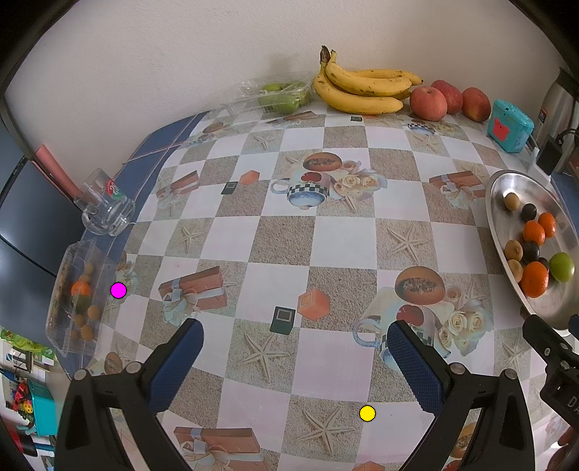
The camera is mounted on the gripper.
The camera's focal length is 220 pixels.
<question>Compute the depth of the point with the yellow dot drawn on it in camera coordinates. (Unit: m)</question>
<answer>0.145</answer>
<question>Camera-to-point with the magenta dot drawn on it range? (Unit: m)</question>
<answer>0.260</answer>
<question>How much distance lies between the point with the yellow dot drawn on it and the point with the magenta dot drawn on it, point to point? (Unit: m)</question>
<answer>0.359</answer>
